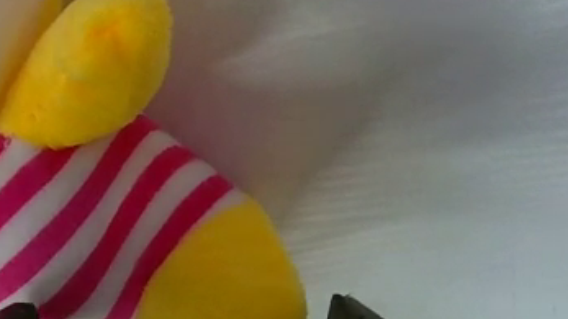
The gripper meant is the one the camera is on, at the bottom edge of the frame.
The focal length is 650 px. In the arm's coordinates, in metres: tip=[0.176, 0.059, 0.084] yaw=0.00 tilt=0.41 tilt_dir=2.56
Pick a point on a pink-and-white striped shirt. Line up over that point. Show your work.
Pink-and-white striped shirt: at (64, 231)
Spot straight below the gripper: (181, 312)
Gap right in the picture ≈ -0.027 m
Gap up in the picture ≈ 0.018 m
Picture right, in the arm's axes = (cos(yaw), sin(yaw)) = (cos(0.00), sin(0.00)) = (1.000, 0.000)
Picture up, in the arm's axes = (-sin(yaw), cos(yaw)) = (0.000, 1.000)
Move = gap right * picture right + gap up * picture up = -0.027 * (1.000, 0.000) + 0.018 * (0.000, 1.000) = (-0.027, 0.018) m
New position = tip + move = (0.176, 0.059) + (-0.027, 0.018) = (0.149, 0.077) m
Distance to move = sqrt((-0.027)^2 + 0.018^2) = 0.032 m
Already lined up (within 0.02 m)? 0.032 >= 0.02, so no
